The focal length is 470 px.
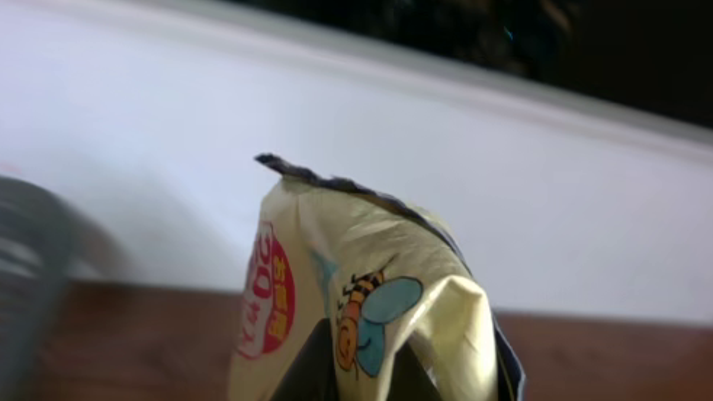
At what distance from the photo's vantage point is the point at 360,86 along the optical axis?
0.477 meters

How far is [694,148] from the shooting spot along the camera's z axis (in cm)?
62.3

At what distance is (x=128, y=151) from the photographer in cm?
48.6

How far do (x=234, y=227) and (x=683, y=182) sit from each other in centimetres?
62.1

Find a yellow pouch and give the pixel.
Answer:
(371, 278)

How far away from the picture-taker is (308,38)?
436mm

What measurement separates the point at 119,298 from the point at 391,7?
0.479 meters

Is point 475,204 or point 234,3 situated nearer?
point 234,3

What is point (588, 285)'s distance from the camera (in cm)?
81.2

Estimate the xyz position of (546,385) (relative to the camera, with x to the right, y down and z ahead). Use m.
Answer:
(0.289, 0.281, 0.730)

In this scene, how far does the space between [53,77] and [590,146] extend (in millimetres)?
595

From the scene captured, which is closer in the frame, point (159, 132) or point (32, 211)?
point (32, 211)

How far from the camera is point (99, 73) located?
16.66 inches

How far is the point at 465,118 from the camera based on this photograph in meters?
0.527

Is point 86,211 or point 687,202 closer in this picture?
point 86,211

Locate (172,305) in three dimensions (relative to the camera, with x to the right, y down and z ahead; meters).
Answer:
(-0.240, 0.136, 0.614)

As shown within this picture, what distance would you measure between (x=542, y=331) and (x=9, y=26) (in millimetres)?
833

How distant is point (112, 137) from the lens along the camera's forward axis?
470mm
